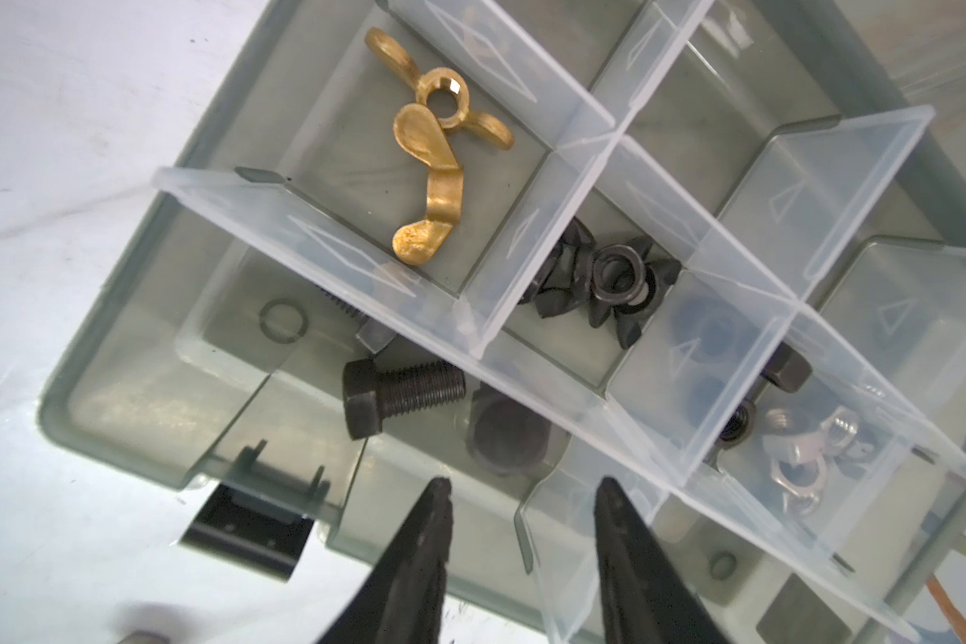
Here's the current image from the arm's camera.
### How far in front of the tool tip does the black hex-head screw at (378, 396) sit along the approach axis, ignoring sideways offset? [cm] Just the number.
3.7

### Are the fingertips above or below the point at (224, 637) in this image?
above

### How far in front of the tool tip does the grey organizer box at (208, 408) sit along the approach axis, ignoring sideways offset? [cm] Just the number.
2.4

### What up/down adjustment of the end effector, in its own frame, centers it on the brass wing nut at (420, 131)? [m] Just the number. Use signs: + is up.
0.073

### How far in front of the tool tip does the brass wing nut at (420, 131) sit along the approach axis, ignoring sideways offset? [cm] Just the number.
6.7

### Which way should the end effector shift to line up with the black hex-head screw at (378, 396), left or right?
left

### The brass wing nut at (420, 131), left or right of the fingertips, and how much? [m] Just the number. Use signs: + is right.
-0.033

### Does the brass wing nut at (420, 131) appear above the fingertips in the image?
yes

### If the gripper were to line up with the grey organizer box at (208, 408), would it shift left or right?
left

